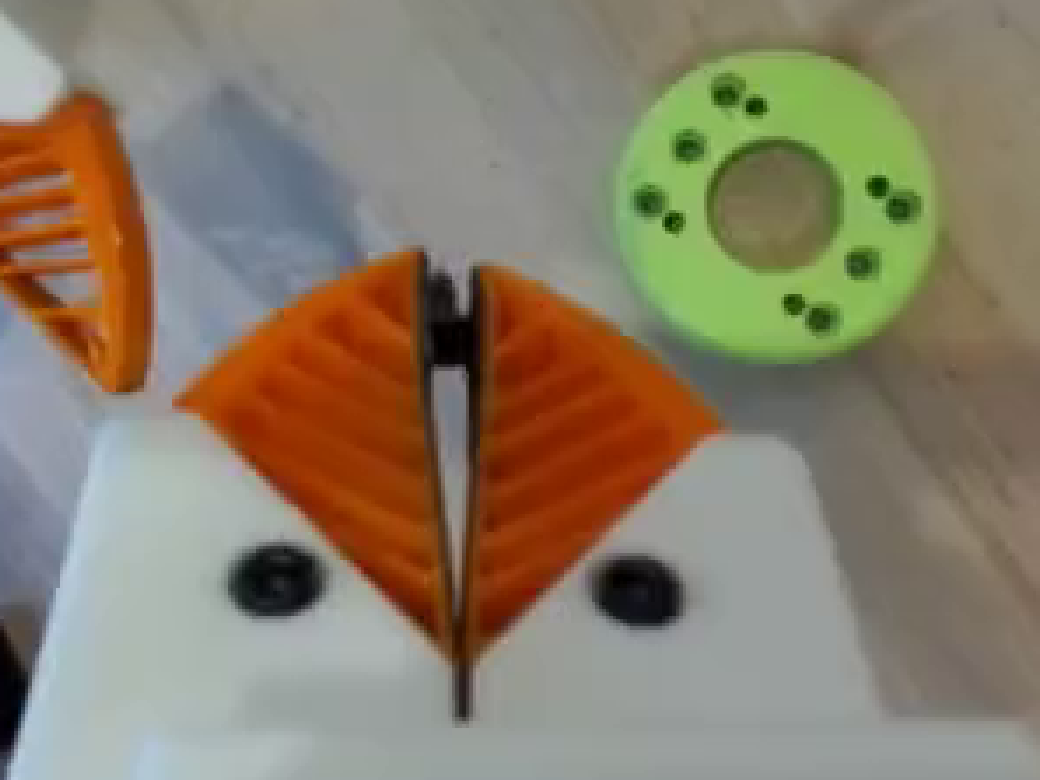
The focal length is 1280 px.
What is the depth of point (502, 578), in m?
0.145
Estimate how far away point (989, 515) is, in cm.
36.6
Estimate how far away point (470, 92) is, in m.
0.396
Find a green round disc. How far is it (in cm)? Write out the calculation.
Location: (761, 96)
Edge pixels: (665, 94), (890, 319)
Span in pixels = sqrt((890 - 665)**2 + (319 - 94)**2) = 318 px
Actual span ~ 8.9 cm
Distance = focal length * actual span / span in pixels = 1280 * 8.9 / 318 = 35.8 cm
